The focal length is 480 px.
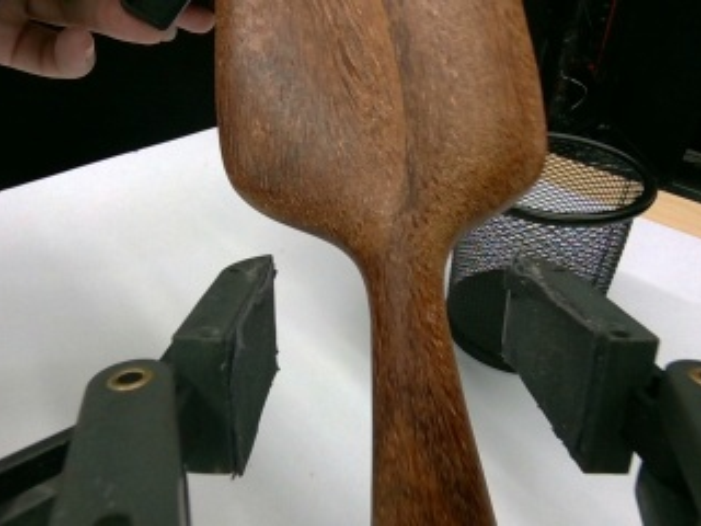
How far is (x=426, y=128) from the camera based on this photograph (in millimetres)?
89

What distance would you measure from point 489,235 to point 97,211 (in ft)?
1.085

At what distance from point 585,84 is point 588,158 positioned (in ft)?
6.070

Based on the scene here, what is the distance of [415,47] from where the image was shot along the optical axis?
0.091 meters

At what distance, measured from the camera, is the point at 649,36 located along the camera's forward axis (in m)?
1.490

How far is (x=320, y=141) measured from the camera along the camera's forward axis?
0.092 metres

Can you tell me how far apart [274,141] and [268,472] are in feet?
0.519

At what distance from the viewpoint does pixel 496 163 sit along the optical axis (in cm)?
8.8

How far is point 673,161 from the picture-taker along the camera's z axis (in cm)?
144.8

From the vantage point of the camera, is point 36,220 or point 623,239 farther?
point 36,220

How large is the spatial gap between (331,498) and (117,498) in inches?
6.79

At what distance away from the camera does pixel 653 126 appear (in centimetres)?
151.8

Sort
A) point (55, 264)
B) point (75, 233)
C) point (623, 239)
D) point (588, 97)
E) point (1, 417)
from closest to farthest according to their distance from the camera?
point (623, 239)
point (1, 417)
point (55, 264)
point (75, 233)
point (588, 97)

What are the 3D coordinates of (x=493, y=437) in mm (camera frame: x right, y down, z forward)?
(67, 81, 220)

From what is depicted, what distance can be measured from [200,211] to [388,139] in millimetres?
330

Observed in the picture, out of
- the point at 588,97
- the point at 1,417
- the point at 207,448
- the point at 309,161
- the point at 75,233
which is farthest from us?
the point at 588,97

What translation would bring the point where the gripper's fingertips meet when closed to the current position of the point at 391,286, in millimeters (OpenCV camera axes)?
(0, -1, -8)

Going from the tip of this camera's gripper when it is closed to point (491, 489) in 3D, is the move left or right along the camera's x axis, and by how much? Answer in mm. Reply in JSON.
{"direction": "right", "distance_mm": 51}

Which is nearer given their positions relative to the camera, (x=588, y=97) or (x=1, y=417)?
(x=1, y=417)

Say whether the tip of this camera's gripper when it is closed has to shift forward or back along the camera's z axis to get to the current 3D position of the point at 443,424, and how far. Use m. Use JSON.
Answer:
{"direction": "back", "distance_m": 0.018}

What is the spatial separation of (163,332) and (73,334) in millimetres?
54

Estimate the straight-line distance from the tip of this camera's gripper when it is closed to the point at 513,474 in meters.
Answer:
0.140

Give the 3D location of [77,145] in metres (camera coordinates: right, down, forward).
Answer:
(-0.403, -0.174, 0.702)

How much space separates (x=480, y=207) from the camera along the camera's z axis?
88 mm

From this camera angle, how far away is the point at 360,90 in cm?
9.1

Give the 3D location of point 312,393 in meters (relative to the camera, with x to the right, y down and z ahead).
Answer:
(-0.020, 0.067, 0.244)

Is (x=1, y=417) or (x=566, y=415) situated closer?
(x=566, y=415)
